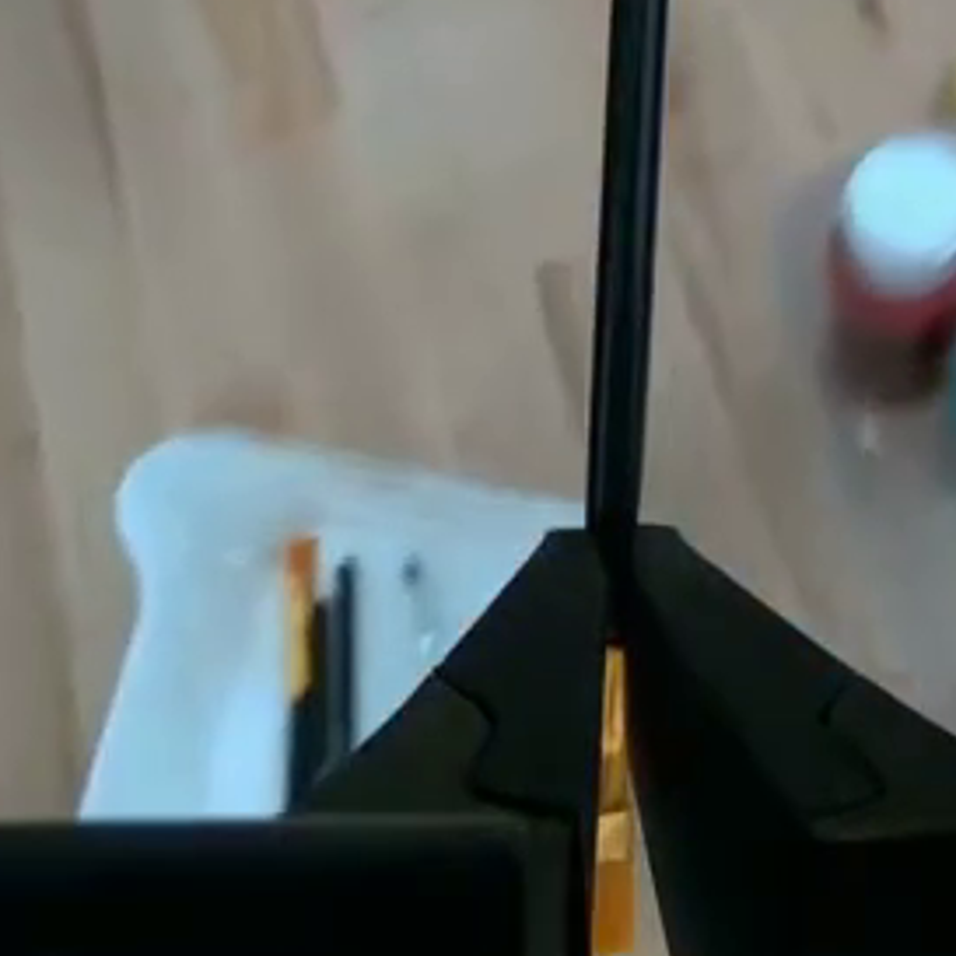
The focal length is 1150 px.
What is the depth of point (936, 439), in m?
0.32
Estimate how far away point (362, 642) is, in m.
0.34
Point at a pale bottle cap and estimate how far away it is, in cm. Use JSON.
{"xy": [915, 197], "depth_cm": 23.5}
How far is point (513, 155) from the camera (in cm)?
37.6
